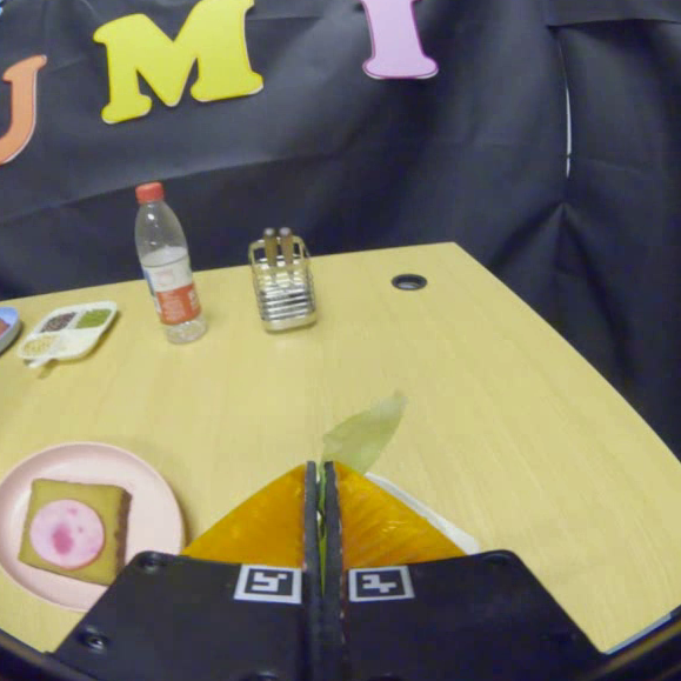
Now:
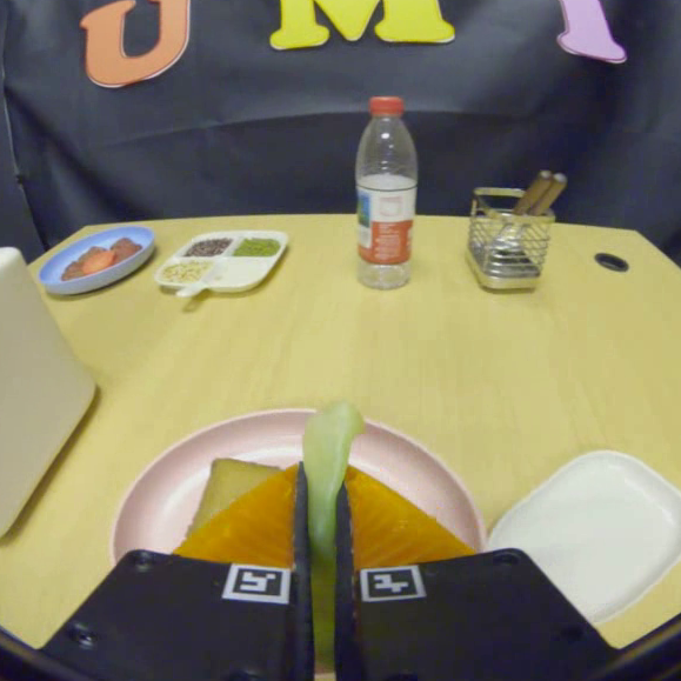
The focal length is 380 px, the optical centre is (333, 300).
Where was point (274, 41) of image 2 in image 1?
[105, 116]
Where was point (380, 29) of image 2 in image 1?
[195, 91]
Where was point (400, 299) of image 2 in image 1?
[196, 350]
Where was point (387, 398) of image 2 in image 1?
[165, 434]
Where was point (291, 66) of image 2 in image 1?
[121, 138]
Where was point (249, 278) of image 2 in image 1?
[84, 346]
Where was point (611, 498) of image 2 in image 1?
hidden
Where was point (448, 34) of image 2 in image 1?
[257, 84]
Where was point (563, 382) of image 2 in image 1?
[320, 409]
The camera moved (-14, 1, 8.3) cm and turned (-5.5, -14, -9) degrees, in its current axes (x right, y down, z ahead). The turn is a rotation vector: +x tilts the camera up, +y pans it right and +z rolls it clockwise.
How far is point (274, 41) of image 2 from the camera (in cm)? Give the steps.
Match in image 1: (105, 116)
Lens distortion: too large to triangulate
Depth by eye ≈ 55.4 cm
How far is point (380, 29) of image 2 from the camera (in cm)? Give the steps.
Match in image 1: (195, 91)
Lens distortion: too large to triangulate
Depth by eye ≈ 52.9 cm
